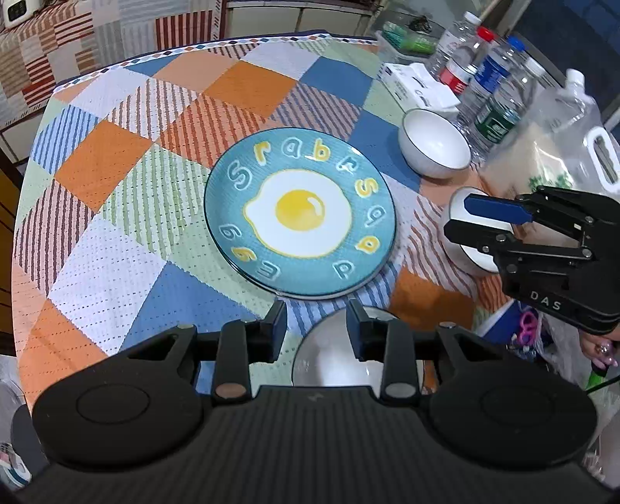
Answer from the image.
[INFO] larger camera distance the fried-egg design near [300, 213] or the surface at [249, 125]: the surface at [249, 125]
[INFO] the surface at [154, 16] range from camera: 77 cm
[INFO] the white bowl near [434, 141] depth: 41 cm
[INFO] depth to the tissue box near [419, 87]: 44 cm
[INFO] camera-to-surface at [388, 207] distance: 31 cm
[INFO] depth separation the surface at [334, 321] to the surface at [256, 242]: 4 cm
